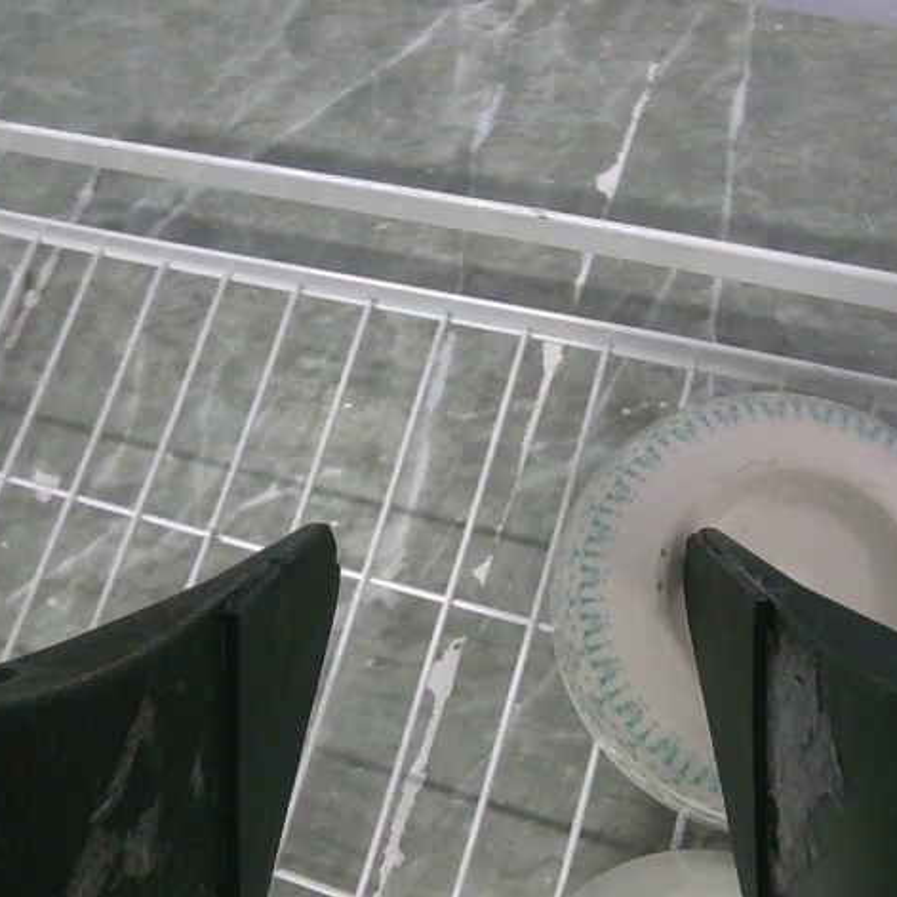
Operator: How far must I translate sideways so my jaws align with the dish rack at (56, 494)? Give it in meters. Leave out the unit. Positive means right.
Robot: -0.187
Operator: Depth to the dish rack, please. Give it in meters. Leave out the unit.
Robot: 0.292
